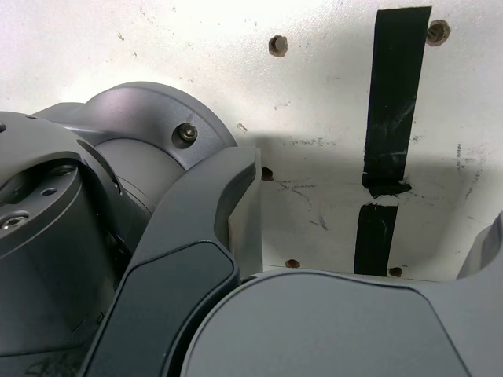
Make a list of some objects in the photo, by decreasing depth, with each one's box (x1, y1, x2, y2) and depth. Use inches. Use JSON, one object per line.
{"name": "black tape strip", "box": [354, 204, 398, 276], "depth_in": 6.6}
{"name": "black tape strip", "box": [362, 7, 431, 198], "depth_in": 4.7}

